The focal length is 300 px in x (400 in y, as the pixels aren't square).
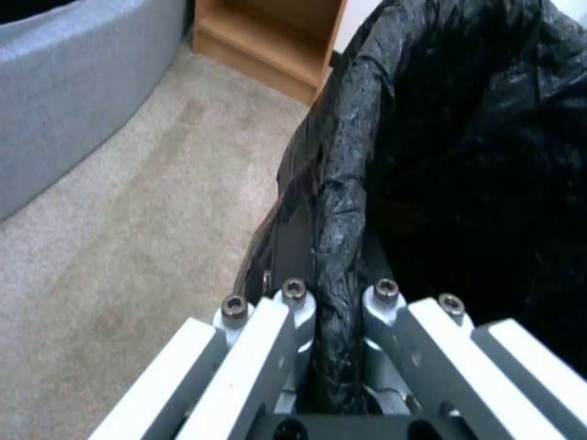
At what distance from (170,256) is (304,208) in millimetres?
428

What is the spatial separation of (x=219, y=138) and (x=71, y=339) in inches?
16.82

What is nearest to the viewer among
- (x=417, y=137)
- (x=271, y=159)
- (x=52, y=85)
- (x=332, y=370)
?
(x=332, y=370)

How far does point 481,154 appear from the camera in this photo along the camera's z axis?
19.5cm

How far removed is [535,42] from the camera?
0.512 feet

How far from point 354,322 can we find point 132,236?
489 millimetres

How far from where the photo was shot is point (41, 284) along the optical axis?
40.6 cm

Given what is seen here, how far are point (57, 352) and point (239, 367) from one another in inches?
16.69

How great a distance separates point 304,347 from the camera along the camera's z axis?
9.2 centimetres

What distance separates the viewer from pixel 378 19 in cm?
13.1

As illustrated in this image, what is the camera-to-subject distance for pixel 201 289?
0.479 metres

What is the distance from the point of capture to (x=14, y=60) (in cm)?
38.2

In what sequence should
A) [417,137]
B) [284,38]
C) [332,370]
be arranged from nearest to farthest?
[332,370] < [417,137] < [284,38]

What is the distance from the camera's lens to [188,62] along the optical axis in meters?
0.843

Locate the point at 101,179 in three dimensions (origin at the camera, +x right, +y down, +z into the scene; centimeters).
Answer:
(-34.4, -5.5, 53.2)

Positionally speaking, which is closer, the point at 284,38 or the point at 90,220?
the point at 90,220

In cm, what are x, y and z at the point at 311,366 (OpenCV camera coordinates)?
(0.6, 3.5, 9.4)

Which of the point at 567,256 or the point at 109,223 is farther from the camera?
the point at 109,223

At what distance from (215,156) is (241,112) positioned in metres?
0.169

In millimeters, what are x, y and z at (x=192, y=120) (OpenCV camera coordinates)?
(-239, -177, 706)

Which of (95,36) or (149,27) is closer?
(95,36)

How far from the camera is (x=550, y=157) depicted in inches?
7.19

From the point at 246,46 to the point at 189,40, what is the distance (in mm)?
186
